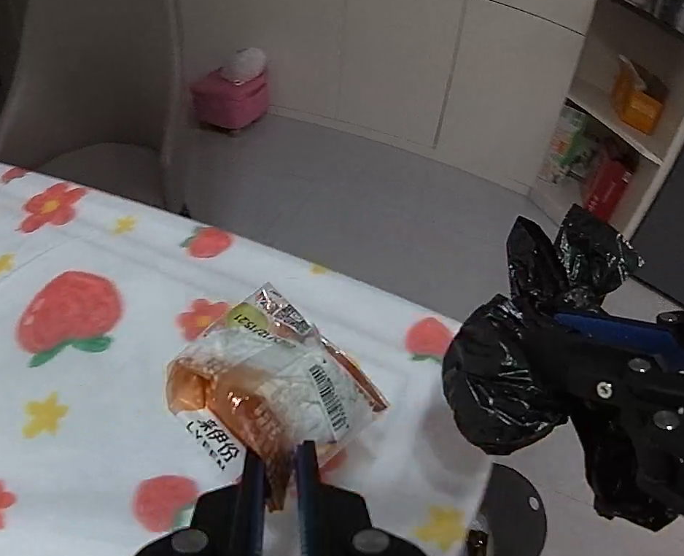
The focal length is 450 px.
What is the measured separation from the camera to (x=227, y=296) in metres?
0.282

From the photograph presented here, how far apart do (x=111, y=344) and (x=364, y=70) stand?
5.657 feet

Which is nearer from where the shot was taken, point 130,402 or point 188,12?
point 130,402

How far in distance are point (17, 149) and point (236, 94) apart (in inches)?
40.32

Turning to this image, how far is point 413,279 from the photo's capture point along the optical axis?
4.453 feet

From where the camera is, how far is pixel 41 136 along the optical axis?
85.5 cm

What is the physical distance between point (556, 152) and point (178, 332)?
1.818 meters

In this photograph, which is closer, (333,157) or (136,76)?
(136,76)

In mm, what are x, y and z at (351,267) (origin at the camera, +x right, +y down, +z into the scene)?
(28, -33, 1361)

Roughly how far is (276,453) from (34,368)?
8.19 inches

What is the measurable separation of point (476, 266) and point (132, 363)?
1.329 meters

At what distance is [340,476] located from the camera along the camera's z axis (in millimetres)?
210

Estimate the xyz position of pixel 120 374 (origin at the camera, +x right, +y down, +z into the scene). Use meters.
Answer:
(-0.128, 0.054, 0.233)

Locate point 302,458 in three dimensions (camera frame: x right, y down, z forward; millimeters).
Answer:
(-9, 45, 105)

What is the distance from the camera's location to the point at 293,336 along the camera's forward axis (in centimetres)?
13.6

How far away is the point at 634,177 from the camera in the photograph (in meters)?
1.457

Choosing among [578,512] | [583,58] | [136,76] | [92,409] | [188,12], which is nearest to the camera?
[92,409]

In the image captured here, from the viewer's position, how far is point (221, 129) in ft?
6.120

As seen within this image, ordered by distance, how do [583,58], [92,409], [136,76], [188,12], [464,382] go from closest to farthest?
[464,382]
[92,409]
[136,76]
[583,58]
[188,12]

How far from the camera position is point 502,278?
1.418m

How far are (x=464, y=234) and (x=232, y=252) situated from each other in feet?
4.415

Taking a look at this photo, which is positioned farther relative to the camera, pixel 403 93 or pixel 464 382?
pixel 403 93

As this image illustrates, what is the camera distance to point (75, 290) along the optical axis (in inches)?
10.71
